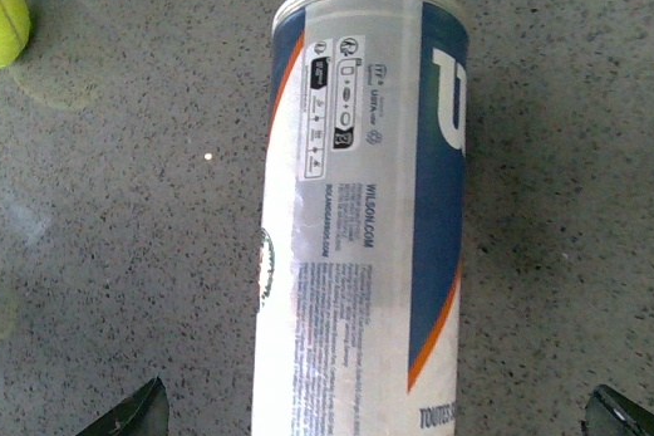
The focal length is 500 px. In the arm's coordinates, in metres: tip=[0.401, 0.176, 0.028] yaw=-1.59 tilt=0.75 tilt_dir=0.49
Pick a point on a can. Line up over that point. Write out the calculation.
Can: at (357, 333)
Where the gripper would land: (432, 376)
Gap right in the image ≈ -0.019 m
Gap up in the image ≈ 0.013 m
Image right, in the arm's axes = (cos(yaw), sin(yaw)) = (cos(-1.59), sin(-1.59)) = (-0.019, -1.000)
Image up, in the arm's axes = (-sin(yaw), cos(yaw)) = (1.000, -0.019)
Move = gap right × image right + gap up × image up = -0.019 × (-0.019, -1.000) + 0.013 × (1.000, -0.019) = (0.013, 0.019) m
New position = tip + move = (0.401, 0.176) + (0.013, 0.019) = (0.414, 0.195) m
Length of the move = √(0.013² + 0.019²) = 0.023 m
Lined up already (within 0.02 m)? 0.023 ≥ 0.02, so no
